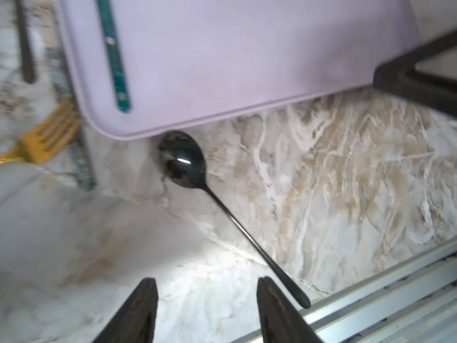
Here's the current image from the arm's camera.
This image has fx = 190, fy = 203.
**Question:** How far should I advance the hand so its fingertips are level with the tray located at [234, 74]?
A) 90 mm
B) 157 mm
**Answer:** B) 157 mm

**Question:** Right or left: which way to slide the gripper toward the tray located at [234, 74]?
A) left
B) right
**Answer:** B) right

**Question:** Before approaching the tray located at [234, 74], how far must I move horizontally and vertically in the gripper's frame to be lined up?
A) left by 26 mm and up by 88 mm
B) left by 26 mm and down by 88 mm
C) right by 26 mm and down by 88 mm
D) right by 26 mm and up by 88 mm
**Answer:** D) right by 26 mm and up by 88 mm

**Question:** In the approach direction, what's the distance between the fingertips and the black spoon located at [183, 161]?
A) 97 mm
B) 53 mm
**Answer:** A) 97 mm

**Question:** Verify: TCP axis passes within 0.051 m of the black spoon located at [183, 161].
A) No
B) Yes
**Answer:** B) Yes

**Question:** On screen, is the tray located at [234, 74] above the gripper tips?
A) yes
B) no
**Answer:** A) yes

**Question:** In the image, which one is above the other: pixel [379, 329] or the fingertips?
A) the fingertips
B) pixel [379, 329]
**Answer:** A) the fingertips

